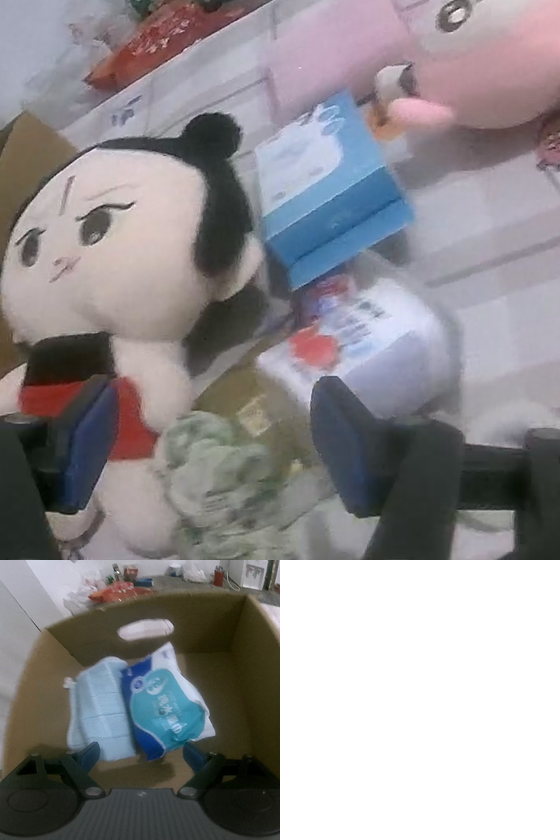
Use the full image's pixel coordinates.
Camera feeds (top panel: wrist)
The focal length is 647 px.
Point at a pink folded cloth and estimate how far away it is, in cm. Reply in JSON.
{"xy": [331, 55], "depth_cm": 39.6}
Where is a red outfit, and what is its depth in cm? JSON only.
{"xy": [136, 426], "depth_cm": 28.2}
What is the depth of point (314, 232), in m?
0.312
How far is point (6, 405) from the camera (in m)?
0.331
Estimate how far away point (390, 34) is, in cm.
37.3
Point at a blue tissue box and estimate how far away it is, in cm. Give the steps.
Location: (331, 190)
Edges: (262, 223), (383, 154)
Span in the image = √((383 − 262)² + (223 − 154)²) = 139 px
Physical span ≈ 7.2 cm
Distance = focal length × physical span / span in the image = 647 × 7.2 / 139 = 33.5 cm
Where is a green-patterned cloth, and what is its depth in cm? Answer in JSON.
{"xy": [229, 488], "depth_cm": 23.5}
